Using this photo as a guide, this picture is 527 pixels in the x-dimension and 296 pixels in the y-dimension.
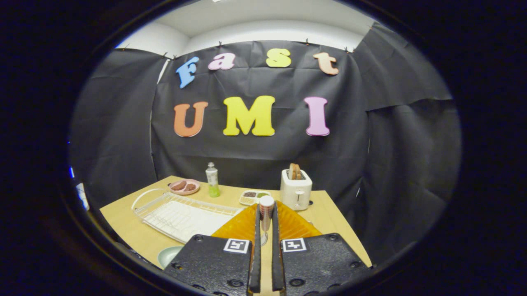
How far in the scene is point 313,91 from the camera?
81.0 centimetres

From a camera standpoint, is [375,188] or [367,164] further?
[367,164]

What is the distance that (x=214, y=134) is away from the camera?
0.868 metres

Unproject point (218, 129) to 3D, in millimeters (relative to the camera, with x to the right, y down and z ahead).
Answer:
(-331, -181, 863)

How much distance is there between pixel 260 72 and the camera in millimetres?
809

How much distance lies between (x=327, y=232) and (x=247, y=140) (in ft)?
2.460

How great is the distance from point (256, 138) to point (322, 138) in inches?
17.80

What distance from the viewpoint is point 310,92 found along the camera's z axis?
0.814 meters

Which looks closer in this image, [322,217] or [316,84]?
[322,217]

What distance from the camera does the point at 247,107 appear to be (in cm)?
84.6

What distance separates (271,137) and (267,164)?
0.204 metres

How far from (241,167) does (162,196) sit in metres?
0.564

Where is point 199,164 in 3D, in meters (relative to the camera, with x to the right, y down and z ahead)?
(-0.498, 0.110, 0.888)

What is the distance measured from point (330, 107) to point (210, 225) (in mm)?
1018

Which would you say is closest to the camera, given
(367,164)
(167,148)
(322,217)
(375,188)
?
(322,217)

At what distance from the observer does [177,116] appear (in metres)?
0.848

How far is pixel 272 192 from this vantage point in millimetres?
742

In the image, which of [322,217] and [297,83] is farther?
[297,83]

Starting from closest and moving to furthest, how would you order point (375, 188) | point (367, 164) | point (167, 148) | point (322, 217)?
1. point (322, 217)
2. point (375, 188)
3. point (367, 164)
4. point (167, 148)

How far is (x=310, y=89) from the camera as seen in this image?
31.95 inches

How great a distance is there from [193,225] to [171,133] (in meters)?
0.864

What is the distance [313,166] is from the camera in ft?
2.863

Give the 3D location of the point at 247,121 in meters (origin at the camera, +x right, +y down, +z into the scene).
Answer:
(-0.133, -0.231, 0.855)
